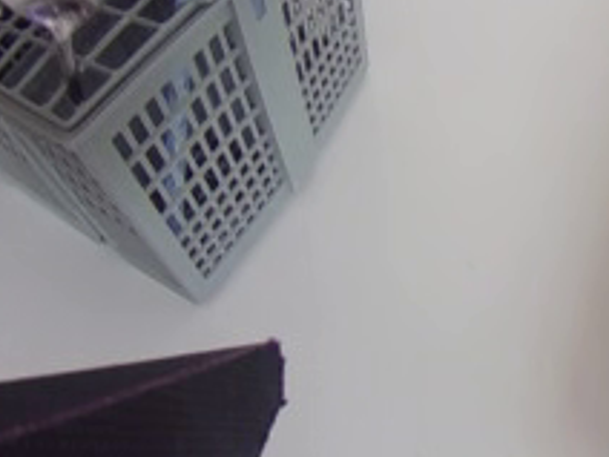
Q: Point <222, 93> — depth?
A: From the lens, point <222, 93> is about 21.5 centimetres away.
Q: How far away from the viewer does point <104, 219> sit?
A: Seen from the camera, point <104, 219> lies at a depth of 23.7 centimetres.
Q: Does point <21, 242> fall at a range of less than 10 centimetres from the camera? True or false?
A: False.
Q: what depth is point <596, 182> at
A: The camera sees point <596, 182> at a depth of 26.3 centimetres.
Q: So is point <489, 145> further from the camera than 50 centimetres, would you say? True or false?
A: False.
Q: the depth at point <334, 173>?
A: Point <334, 173> lies at roughly 29.1 centimetres from the camera.
